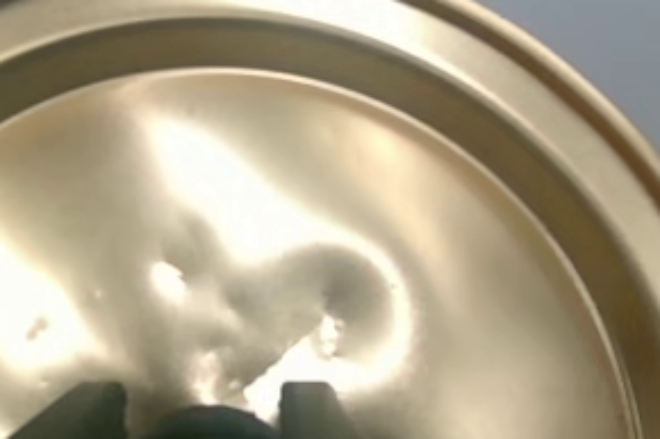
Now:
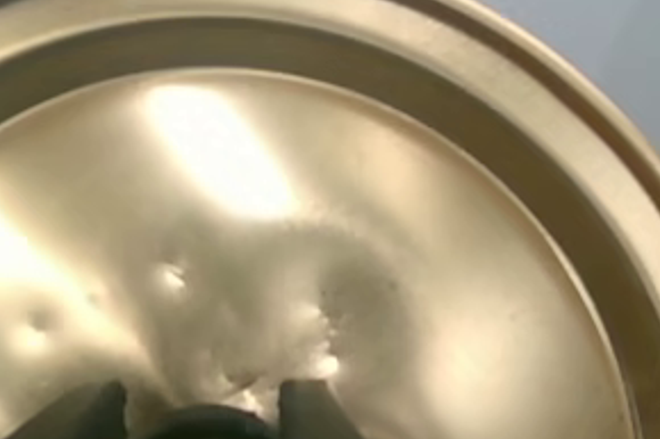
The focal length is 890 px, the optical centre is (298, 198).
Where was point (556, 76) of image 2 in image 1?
moved
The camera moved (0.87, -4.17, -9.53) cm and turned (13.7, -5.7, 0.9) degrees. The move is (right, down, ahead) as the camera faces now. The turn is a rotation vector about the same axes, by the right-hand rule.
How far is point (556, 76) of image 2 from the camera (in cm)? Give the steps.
Match in image 1: it moved, so can't triangulate
Depth by eye ≈ 13.5 cm
